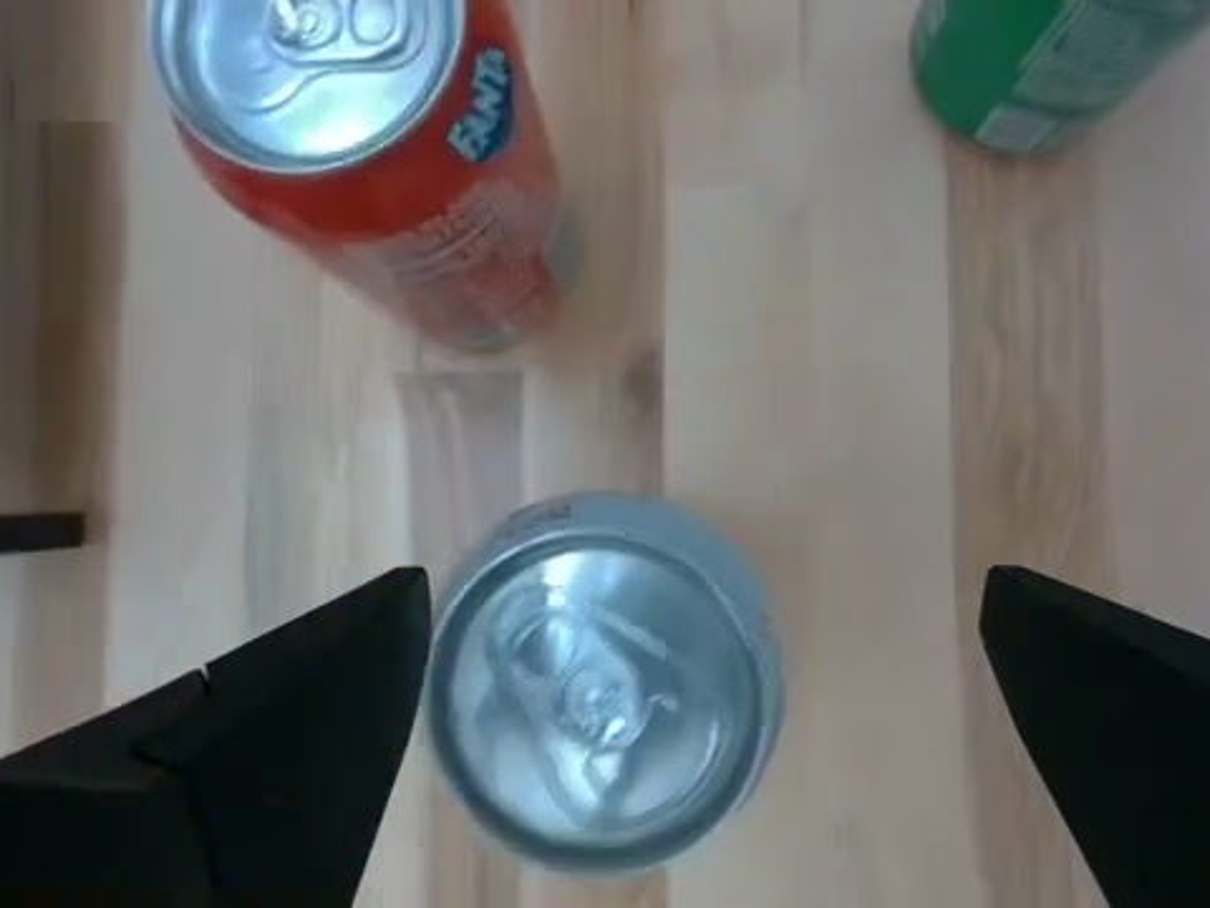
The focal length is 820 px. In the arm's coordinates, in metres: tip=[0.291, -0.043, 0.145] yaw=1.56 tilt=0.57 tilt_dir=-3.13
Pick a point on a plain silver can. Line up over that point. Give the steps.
Plain silver can: at (603, 674)
Spot straight below the gripper: (702, 611)
Error right in the picture ≈ -0.015 m
Error up in the picture ≈ -0.009 m
Picture right, in the arm's axes = (cos(yaw), sin(yaw)) = (cos(1.56), sin(1.56)) = (0.011, 1.000)
Picture up, in the arm's axes = (-sin(yaw), cos(yaw)) = (-1.000, 0.011)
Move = error right × picture right + error up × picture up = -0.015 × (0.011, 1.000) + (-0.009) × (-1.000, 0.011) = (0.009, -0.015) m
Goal = tip + move = (0.291, -0.043) + (0.009, -0.015) = (0.300, -0.058) m
Distance to move = √(0.009² + (-0.015)²) = 0.017 m
Lined up to begin with (within 0.02 m)? 0.017 < 0.02, so yes
